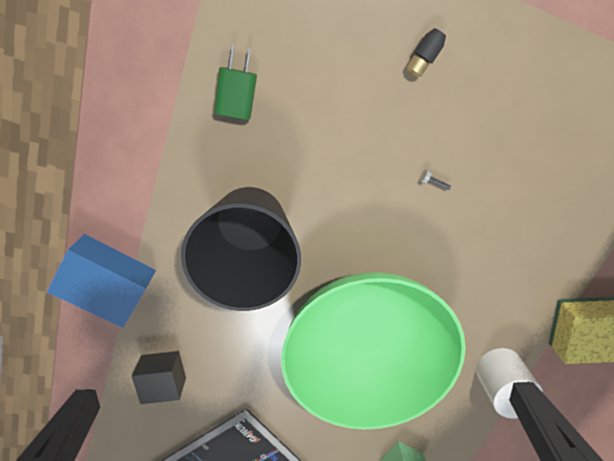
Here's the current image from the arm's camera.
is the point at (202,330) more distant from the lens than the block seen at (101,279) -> yes
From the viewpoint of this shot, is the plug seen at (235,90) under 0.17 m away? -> no
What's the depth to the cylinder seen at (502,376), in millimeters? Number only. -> 460
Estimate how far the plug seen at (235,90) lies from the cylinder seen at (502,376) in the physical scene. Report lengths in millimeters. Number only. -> 367
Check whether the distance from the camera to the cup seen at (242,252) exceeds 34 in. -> no
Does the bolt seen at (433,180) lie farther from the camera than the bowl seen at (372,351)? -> no
